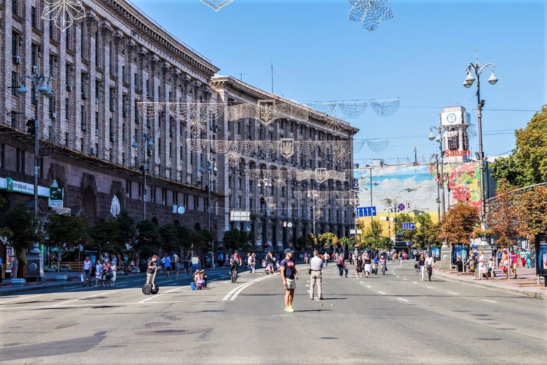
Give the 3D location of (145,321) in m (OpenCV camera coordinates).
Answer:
(-3.19, 3.47, 18.86)

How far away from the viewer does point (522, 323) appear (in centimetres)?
1802

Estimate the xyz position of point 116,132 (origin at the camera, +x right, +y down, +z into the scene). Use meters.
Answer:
(-14.64, -4.68, 70.50)

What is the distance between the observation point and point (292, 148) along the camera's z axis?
6462cm

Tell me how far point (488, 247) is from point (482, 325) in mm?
29216

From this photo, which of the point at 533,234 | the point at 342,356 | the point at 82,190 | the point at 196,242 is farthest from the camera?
the point at 196,242

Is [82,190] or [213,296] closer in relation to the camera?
[213,296]

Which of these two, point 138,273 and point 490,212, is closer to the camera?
point 490,212

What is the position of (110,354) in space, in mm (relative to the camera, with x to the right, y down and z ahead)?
(-2750, 2887, 12727)

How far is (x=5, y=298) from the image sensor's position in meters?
32.6

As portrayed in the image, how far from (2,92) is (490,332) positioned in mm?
42894

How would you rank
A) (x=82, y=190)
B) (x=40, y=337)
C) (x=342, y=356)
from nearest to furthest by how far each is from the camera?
(x=342, y=356) < (x=40, y=337) < (x=82, y=190)

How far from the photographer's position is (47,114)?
57.3m

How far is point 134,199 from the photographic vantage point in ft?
241

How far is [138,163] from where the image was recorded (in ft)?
247

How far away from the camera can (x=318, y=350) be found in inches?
501

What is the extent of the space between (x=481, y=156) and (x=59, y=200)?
28.4 m

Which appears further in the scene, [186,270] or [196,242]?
[196,242]

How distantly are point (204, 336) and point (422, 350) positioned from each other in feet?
14.9

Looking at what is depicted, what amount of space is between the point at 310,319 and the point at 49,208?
41.1 metres

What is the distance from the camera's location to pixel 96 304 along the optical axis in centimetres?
2619

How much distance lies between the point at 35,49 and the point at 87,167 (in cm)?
1099

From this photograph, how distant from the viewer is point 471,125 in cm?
6519
